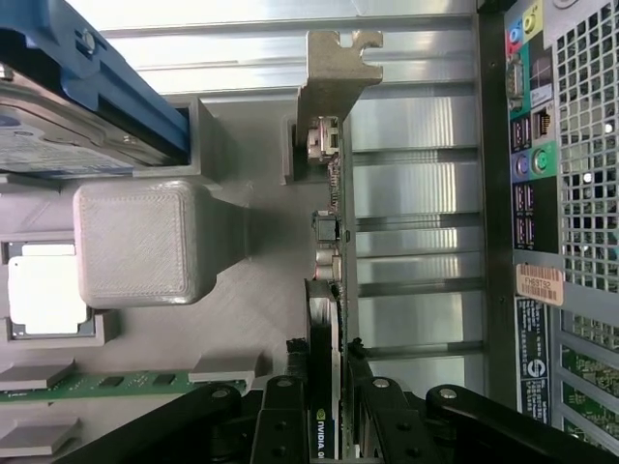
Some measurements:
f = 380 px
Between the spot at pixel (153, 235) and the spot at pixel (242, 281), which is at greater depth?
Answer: the spot at pixel (242, 281)
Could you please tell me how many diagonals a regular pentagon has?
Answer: A regular pentagon has five diagonals.
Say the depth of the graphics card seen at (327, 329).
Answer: 13.9 centimetres
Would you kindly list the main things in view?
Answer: I can see a graphics card, black gripper fingers, a hard drive with a blue bracket, a grey rounded block, a silvery square chip, a green circuit board strip in grey holders, and a computer's rear panel with ports.
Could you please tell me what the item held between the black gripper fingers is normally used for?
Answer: Processing and displaying computer graphics
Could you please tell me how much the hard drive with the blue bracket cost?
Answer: I'm sorry, but the photo doesn't show what the hard drive cost.
